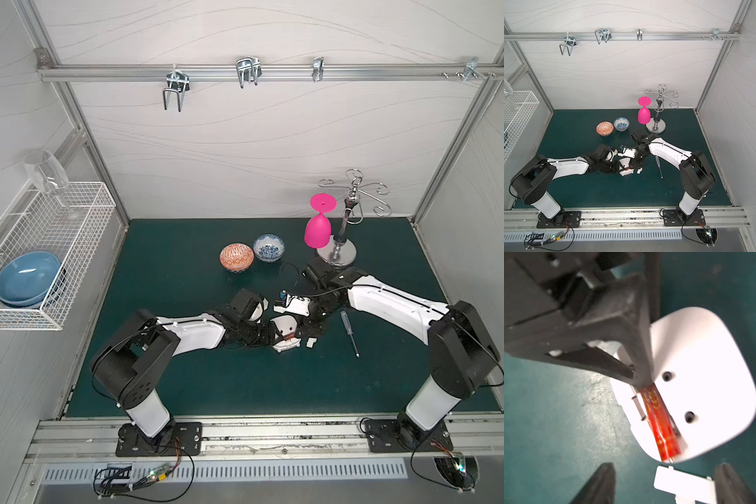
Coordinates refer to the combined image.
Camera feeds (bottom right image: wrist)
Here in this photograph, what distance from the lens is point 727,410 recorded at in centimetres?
12.6

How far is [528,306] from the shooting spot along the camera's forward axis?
71 mm

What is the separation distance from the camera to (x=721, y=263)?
0.155 m

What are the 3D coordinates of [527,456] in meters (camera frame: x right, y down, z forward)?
(-0.100, 0.073, 0.214)

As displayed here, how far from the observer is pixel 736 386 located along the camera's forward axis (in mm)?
124

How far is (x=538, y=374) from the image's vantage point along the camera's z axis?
20.7 cm

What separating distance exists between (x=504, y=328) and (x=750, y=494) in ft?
0.364

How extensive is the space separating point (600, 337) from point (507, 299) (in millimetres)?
32

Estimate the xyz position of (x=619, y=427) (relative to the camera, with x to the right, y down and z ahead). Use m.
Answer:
(-0.008, 0.044, 0.187)

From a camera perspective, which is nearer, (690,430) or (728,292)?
(690,430)

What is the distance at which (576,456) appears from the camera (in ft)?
0.657

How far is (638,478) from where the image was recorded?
18.4 cm

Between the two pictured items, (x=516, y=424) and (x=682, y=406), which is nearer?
(x=682, y=406)

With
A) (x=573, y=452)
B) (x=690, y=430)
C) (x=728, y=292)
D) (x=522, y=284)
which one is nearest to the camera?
(x=522, y=284)

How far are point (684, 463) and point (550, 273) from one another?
169 mm

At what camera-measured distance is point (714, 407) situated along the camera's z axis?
12.8 cm

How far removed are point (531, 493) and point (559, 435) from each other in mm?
63
